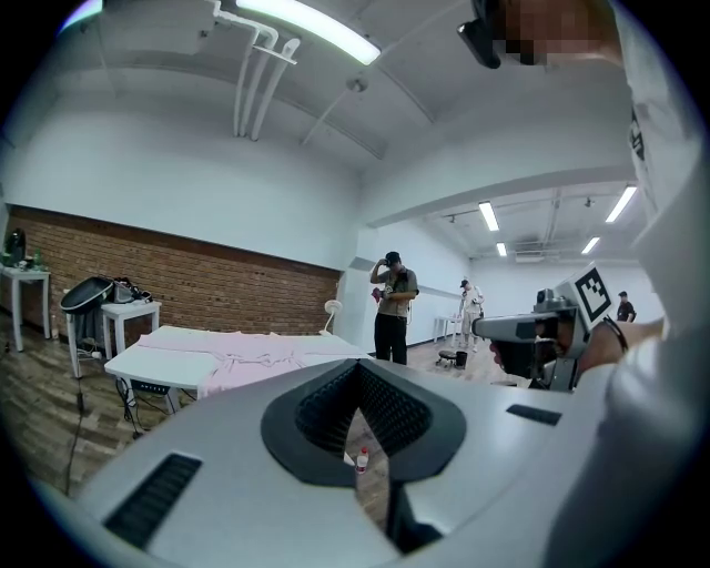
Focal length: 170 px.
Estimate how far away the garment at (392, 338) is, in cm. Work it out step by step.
Actual span ≈ 36.8 cm
Edge pixels: (375, 338), (405, 338)
Span in pixels = 405 - 375 = 30 px
Distance from the camera = focal length * actual span / span in pixels = 170 * 36.8 / 30 = 208.5 cm
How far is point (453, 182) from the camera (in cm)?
137.3
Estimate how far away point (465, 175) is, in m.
1.272
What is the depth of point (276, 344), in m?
0.853
